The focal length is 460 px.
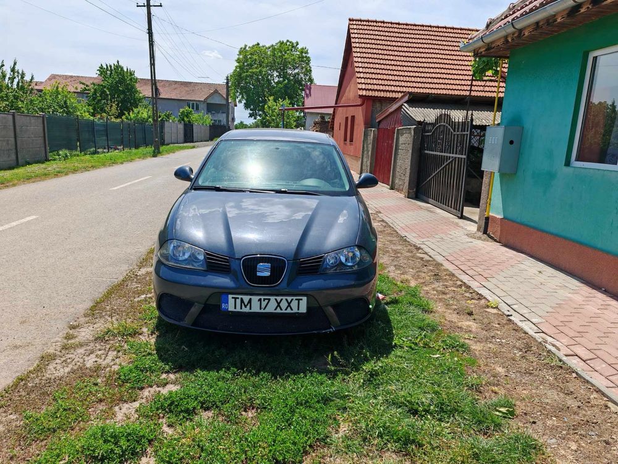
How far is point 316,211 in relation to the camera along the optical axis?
373 cm

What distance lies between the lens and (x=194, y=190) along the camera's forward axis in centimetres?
425

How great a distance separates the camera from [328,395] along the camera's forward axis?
9.45 feet

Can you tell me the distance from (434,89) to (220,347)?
17.3 m

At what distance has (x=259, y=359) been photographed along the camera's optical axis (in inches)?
129

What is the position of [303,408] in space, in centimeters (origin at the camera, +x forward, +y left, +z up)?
(273, 3, -104)

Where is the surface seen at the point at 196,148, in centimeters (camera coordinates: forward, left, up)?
(3919, 955, 709)

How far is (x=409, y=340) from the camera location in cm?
371

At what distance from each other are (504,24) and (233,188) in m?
4.75

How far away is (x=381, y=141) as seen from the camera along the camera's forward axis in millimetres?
16000

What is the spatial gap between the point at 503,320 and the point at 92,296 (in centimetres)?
397

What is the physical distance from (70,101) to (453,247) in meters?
36.3

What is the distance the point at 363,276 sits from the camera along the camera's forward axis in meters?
3.38

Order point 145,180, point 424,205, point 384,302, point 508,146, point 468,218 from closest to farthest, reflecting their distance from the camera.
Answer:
point 384,302 < point 508,146 < point 468,218 < point 424,205 < point 145,180

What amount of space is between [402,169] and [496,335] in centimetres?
983

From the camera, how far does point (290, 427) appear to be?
2.55m

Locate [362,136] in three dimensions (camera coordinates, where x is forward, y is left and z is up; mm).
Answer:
(19281, -2226, 3977)

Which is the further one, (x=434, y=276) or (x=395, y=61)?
(x=395, y=61)

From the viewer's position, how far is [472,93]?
17609 millimetres

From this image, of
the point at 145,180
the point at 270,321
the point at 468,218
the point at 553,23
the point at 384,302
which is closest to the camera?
the point at 270,321

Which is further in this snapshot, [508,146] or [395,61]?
[395,61]

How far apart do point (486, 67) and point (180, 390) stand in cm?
919

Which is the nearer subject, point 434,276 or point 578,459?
point 578,459
